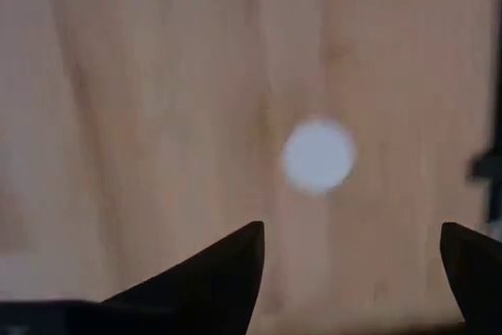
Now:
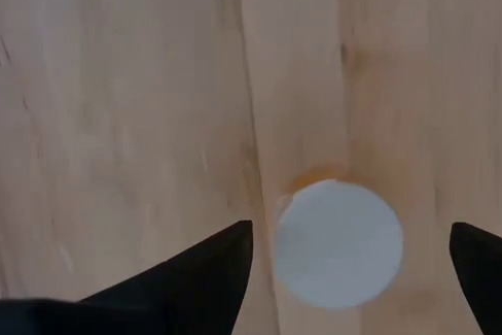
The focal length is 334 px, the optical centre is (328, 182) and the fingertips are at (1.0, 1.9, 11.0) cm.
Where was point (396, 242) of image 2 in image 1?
[349, 155]
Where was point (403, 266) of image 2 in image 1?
[355, 172]
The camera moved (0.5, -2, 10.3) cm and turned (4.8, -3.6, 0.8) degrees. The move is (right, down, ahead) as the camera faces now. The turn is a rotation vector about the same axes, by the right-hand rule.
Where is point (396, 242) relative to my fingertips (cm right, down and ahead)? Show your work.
Same point in image 1: (349, 155)
Lens distortion: small
Without the rotation = (349, 155) rotated by (-4.8, 3.6, -0.8) degrees = (370, 183)
Shift in y = 183 − 242 = -59 px
Pixels from centre = 183 − 182 = 1 px
Depth = (focal length × move down − pixels from centre × move ahead) ÷ shift = (334 × (-2) − 1 × 10.3) ÷ (-59) = (-668 − 10.3) ÷ (-59) = -678.3 ÷ (-59) = 11.5 cm
Right of the camera = (x − centre x) × depth ÷ focal length = (396 − 328) × 11.5 ÷ 334 = 2.3 cm
Down from the camera = (y − centre y) × depth ÷ focal length = (242 − 182) × 11.5 ÷ 334 = 2.1 cm
Offset = (right, down, depth) − fingertips = (2.3, 2.1, 11.5) − (1.0, 1.9, 11.0) = (1.3, 0.2, 0.5) cm
If I closed now, would that point be between the fingertips? yes
